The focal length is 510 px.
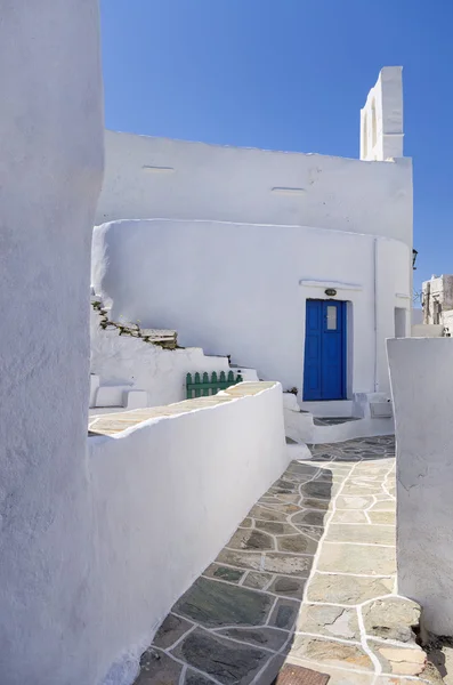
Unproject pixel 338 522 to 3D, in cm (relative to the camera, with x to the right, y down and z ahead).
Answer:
(101, 162, 459)

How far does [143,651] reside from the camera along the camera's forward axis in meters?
2.39

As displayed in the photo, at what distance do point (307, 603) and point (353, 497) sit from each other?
2.45 metres

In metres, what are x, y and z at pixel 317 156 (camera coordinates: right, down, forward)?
(2.33, -4.73, 12.99)

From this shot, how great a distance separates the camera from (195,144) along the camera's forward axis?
12.5 m

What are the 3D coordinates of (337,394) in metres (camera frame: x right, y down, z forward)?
(2.28, 1.07, 10.47)

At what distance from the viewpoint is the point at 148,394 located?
27.0 ft

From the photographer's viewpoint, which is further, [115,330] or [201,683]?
[115,330]

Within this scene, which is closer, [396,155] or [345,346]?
[345,346]

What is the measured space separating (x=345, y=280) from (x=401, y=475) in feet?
25.2

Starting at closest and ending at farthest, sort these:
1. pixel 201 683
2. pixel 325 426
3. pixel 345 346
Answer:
pixel 201 683
pixel 325 426
pixel 345 346

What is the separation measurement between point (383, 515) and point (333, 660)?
2416 mm

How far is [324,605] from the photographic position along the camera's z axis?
3061mm

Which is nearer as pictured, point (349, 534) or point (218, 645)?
point (218, 645)

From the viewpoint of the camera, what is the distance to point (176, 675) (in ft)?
7.48

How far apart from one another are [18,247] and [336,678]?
91.3 inches

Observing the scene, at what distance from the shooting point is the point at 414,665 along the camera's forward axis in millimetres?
2461

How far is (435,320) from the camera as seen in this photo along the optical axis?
21.6 meters

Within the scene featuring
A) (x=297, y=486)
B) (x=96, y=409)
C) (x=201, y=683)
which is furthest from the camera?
(x=96, y=409)

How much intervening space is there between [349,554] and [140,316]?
22.6 ft

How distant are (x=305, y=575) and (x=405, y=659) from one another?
1.03 m

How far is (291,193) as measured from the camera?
12.8m

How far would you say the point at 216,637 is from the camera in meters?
2.64
